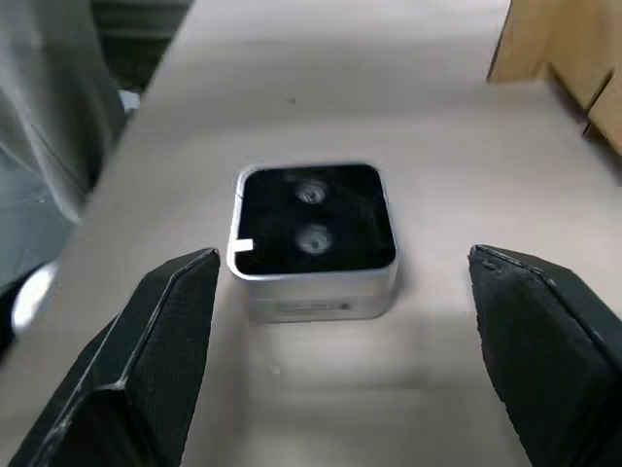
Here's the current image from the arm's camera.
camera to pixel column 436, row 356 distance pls 0.095 m
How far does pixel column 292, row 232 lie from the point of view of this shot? 0.105 m
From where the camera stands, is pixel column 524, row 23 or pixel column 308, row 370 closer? Pixel column 308, row 370
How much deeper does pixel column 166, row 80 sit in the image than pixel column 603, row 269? 0.096 m
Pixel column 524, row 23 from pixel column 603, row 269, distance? 0.115 m
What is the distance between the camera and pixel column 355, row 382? 0.093 m
